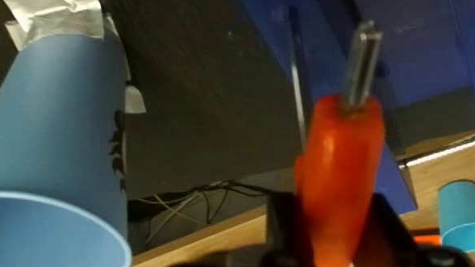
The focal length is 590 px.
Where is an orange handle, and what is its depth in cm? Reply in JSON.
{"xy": [337, 164], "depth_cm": 13.8}
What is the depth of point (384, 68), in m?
0.348
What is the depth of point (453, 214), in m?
0.809
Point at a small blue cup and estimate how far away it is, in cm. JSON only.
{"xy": [470, 232], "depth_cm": 80.8}
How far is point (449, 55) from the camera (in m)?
0.340
